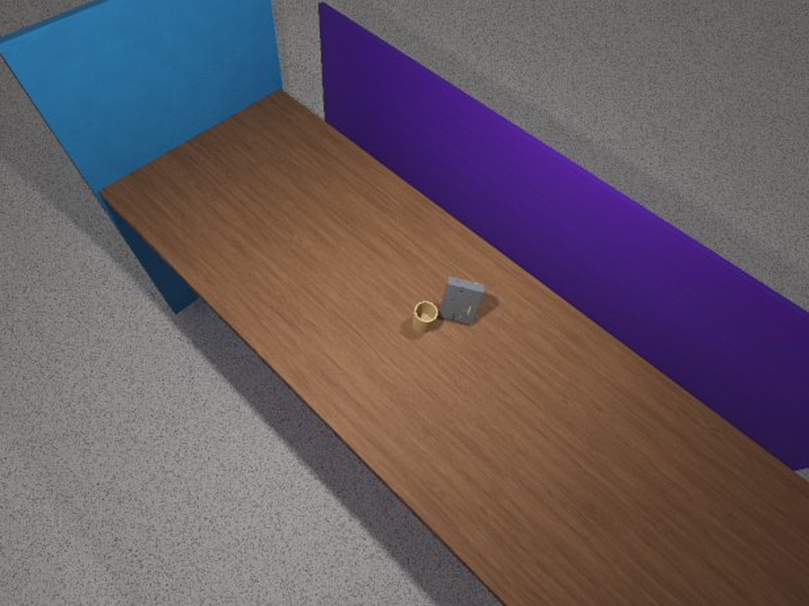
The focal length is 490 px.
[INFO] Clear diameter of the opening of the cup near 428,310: 0.05 m
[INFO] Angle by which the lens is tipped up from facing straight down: 29°
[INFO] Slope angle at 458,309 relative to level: 71°
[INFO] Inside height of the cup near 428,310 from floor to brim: 0.06 m
